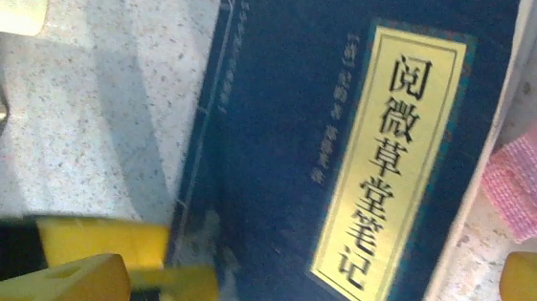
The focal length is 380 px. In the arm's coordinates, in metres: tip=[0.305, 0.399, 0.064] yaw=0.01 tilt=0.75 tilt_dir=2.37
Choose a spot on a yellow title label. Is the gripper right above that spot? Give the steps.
Yellow title label: at (397, 160)
Spot straight below the gripper: (373, 242)
Error right in the picture ≈ 0.009 m
Error up in the picture ≈ 0.027 m
Picture right, in the arm's axes = (cos(yaw), sin(yaw)) = (cos(0.01), sin(0.01)) = (1.000, 0.010)
Picture up, in the arm's axes = (-sin(yaw), cos(yaw)) = (-0.010, 1.000)
Move = error right × picture right + error up × picture up = 0.009 × (1.000, 0.010) + 0.027 × (-0.010, 1.000) = (0.009, 0.027) m
New position = tip + move = (0.305, 0.399) + (0.009, 0.027) = (0.314, 0.426) m
Length of the move = √(0.009² + 0.027²) = 0.028 m
Lined up (within 0.02 m)? 0.028 ≥ 0.02, so no
